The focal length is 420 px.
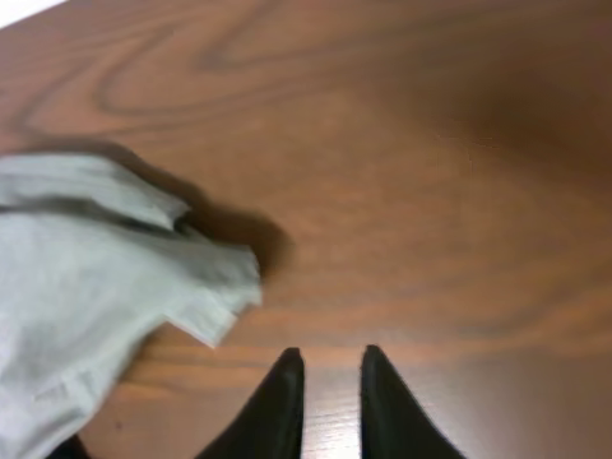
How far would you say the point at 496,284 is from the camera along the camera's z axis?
240 mm

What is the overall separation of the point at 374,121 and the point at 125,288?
0.722 feet

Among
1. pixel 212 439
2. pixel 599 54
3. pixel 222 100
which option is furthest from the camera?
pixel 222 100

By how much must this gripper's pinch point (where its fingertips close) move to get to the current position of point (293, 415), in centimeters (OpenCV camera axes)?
(-0.8, -0.3, -2.4)

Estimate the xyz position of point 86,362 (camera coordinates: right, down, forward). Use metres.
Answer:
(-0.171, 0.104, 0.333)

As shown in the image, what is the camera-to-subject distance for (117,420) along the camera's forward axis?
12.54 inches

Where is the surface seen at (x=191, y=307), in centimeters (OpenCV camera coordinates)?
(-7.9, 5.4, 29.3)

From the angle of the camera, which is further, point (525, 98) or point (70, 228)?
point (70, 228)

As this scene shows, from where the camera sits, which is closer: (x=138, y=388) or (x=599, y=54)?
(x=599, y=54)

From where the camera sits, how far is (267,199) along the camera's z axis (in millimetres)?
295

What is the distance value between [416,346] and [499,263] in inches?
2.80

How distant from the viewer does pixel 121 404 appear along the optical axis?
0.32 m

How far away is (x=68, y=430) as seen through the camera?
0.33 metres

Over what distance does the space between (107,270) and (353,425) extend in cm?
21.4

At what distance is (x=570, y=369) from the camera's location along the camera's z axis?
8.75 inches

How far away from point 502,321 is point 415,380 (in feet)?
0.21

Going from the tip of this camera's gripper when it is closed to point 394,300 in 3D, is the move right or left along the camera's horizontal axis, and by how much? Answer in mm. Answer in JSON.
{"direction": "right", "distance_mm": 50}

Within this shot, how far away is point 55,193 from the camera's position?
352 millimetres

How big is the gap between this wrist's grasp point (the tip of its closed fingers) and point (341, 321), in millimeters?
177

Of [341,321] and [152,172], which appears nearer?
[341,321]

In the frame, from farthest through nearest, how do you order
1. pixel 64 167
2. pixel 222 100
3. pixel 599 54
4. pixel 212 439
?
1. pixel 64 167
2. pixel 222 100
3. pixel 212 439
4. pixel 599 54

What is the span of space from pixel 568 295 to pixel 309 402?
171mm

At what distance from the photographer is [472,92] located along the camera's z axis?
25.5 cm

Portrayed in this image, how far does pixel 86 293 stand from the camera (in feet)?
1.10

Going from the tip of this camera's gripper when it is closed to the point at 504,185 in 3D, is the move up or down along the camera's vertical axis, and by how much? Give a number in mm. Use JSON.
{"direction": "up", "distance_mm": 61}

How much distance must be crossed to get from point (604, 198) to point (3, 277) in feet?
1.50

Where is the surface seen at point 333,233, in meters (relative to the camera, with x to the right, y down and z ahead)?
(0.019, 0.003, 0.276)
